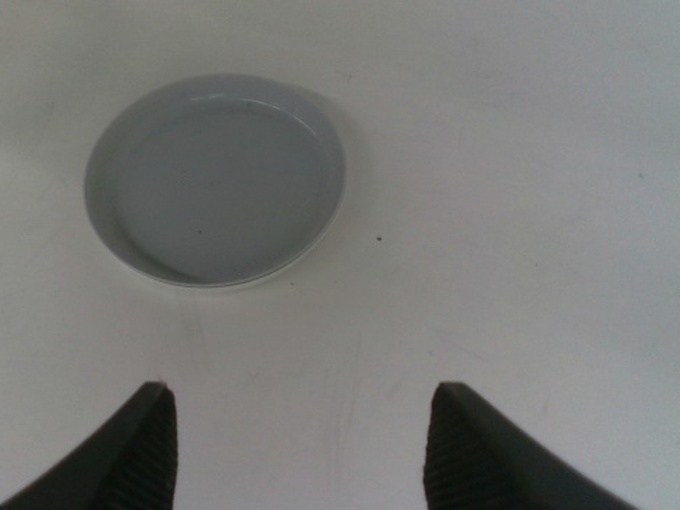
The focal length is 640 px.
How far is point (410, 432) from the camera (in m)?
0.364
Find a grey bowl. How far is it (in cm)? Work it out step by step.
Position in the image: (216, 177)
Edge pixels: (85, 181), (343, 181)
Size in the image = 343 - 85 = 258 px
True size ≈ 18.3 cm
Distance = focal length · true size / size in the image = 640 · 18.3 / 258 = 45.4 cm
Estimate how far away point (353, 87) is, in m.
0.507
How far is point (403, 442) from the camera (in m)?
0.361
